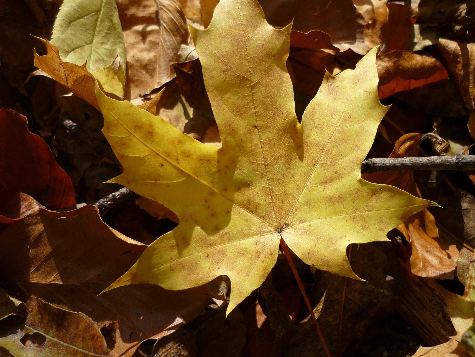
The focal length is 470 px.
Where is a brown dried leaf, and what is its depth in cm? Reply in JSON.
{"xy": [421, 221], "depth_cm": 23.7}
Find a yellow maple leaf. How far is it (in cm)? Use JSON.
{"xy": [256, 163], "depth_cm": 20.2}
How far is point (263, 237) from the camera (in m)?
0.201
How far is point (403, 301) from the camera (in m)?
0.233
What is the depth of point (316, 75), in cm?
25.7
